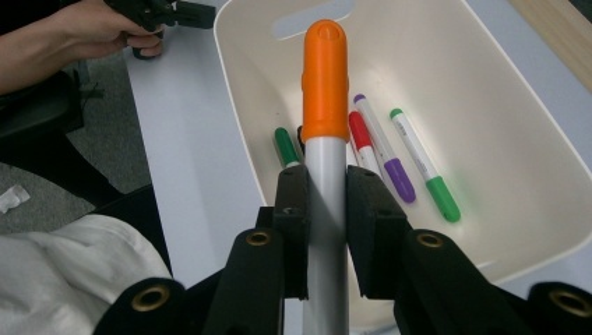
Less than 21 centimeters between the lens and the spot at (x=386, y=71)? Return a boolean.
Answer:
false
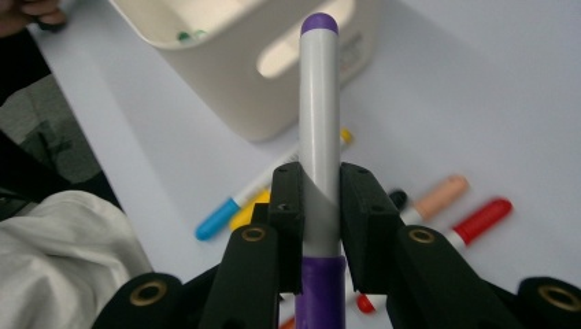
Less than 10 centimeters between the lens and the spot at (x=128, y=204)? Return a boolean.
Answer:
false
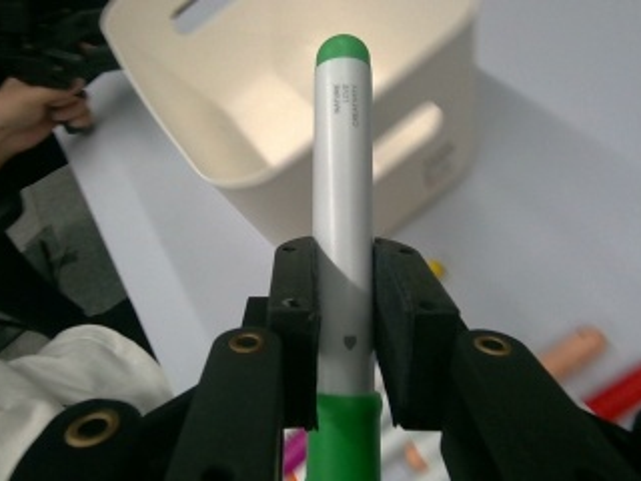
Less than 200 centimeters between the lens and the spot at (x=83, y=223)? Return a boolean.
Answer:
true
